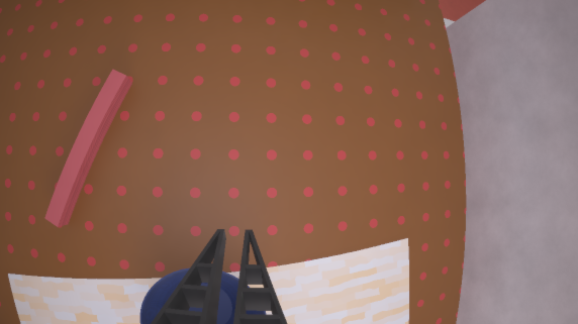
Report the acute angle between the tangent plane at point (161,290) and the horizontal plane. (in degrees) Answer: 59
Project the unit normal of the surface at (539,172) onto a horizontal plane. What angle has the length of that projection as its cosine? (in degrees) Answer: 0
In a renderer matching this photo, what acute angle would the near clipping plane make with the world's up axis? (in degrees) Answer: 76
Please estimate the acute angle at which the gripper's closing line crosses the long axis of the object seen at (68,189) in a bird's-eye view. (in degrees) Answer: 65
